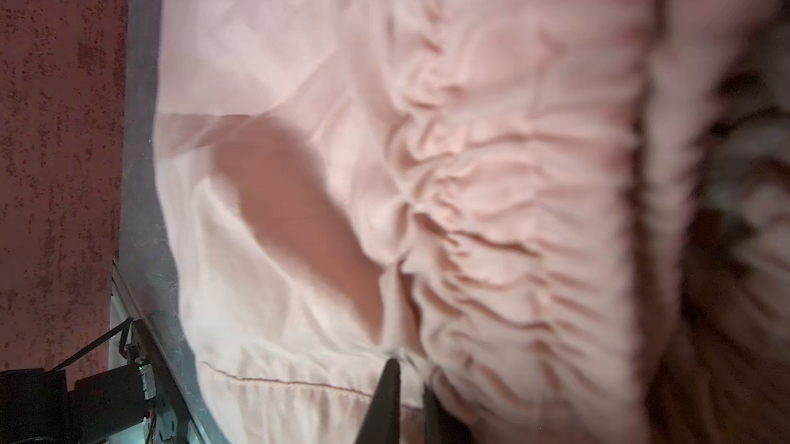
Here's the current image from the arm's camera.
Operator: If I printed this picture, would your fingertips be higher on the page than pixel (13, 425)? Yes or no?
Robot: yes
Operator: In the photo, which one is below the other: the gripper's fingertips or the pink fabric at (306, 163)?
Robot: the gripper's fingertips
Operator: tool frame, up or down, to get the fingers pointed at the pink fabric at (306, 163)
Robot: up
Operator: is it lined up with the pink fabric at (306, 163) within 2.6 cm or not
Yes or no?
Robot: no
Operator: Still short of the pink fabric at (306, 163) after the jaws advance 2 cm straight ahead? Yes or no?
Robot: yes
